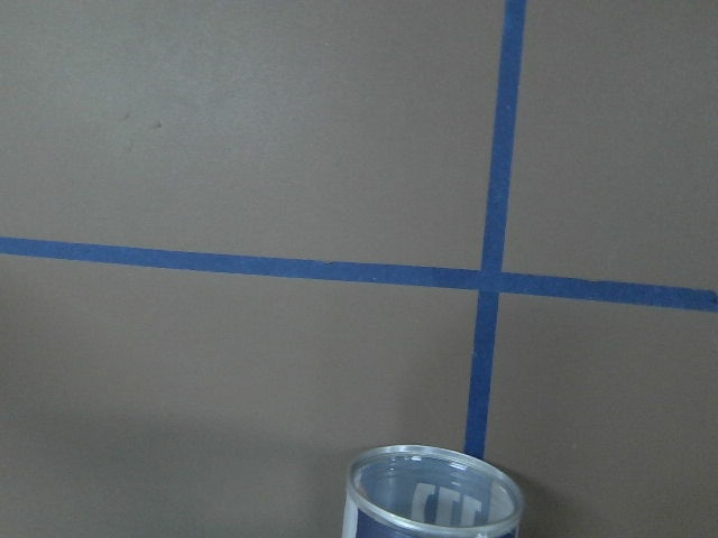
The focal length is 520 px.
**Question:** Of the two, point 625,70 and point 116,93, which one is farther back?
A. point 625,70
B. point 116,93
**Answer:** B. point 116,93

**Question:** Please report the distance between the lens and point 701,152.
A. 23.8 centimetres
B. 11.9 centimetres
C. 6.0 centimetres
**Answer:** A. 23.8 centimetres

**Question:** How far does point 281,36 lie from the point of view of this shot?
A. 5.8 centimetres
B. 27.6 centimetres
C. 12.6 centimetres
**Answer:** B. 27.6 centimetres

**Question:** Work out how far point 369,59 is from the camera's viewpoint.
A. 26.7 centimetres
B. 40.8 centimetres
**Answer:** A. 26.7 centimetres

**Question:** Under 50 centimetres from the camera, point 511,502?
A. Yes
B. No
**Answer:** A. Yes

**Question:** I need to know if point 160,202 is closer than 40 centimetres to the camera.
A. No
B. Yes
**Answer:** B. Yes

